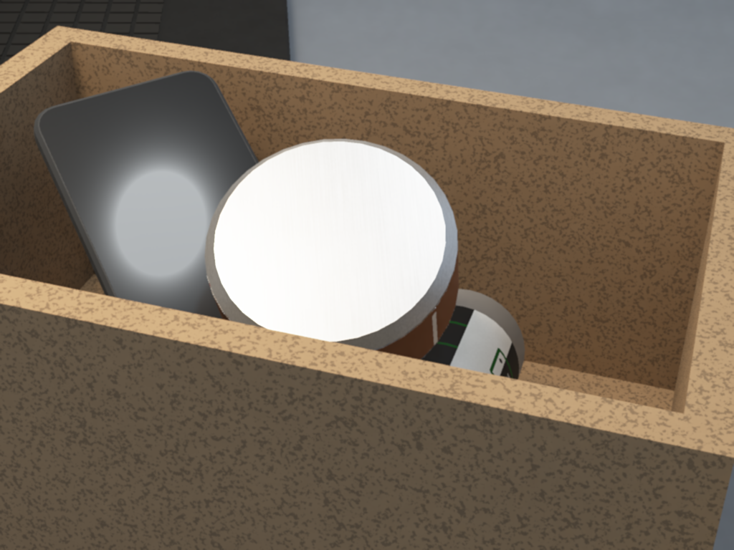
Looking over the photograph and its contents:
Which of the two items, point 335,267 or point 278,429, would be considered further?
point 335,267

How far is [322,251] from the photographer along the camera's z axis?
0.417m

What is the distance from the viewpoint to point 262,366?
13.80 inches

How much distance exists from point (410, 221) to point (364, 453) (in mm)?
95

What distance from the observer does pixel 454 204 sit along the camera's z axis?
20.56 inches

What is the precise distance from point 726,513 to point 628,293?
96 millimetres

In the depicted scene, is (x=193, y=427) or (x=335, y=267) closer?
(x=193, y=427)

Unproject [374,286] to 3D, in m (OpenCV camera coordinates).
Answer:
(0.002, 0.004, 0.409)

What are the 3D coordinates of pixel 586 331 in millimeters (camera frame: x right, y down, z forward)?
(93, 24, 535)

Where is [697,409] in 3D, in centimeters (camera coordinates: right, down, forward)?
(8.8, 3.6, 33.6)

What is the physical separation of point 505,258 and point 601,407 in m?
0.197

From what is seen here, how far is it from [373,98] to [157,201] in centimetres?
10.1

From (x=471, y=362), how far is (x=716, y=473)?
14.3cm

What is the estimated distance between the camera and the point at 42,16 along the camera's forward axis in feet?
2.794

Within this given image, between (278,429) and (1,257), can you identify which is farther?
(1,257)

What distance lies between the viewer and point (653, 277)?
0.512 m

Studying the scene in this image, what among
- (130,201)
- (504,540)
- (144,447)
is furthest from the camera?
(130,201)

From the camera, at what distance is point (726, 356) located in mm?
357

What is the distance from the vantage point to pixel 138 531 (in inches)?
15.78

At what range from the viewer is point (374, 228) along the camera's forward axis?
420 mm

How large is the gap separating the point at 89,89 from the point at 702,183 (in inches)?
10.23

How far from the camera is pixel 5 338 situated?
375 millimetres

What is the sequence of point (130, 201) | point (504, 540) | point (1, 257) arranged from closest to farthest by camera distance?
point (504, 540)
point (130, 201)
point (1, 257)
